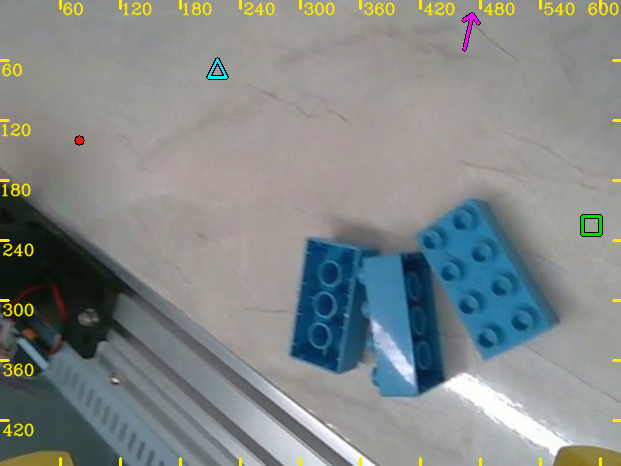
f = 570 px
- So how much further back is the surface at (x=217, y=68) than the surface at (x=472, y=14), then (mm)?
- 90 millimeters
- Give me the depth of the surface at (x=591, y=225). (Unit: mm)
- 235 millimeters
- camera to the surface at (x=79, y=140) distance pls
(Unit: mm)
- 437 millimeters
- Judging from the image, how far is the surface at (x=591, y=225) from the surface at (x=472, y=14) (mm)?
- 110 millimeters
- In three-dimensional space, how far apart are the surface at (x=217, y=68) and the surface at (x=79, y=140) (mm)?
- 149 millimeters
